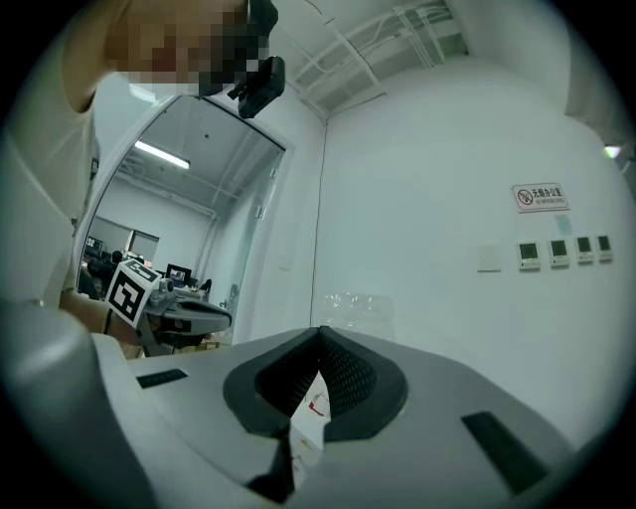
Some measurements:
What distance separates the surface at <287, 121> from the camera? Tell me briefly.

1.063 m.

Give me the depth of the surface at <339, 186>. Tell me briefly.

Around 0.918 m.

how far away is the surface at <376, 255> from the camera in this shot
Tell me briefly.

The camera is 0.631 m from the surface at <376, 255>.

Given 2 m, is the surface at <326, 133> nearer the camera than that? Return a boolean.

true

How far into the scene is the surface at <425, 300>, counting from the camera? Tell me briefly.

0.452 m.

